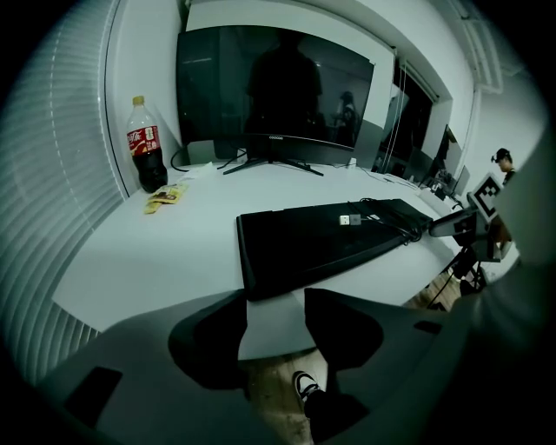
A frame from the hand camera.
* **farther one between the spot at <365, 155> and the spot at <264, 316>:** the spot at <365, 155>
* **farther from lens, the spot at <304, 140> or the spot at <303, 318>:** the spot at <304, 140>
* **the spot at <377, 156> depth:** 36.3 inches
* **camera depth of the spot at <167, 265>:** 5.1 inches
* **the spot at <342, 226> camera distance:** 7.0 inches
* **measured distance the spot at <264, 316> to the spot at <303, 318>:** 1.4 inches
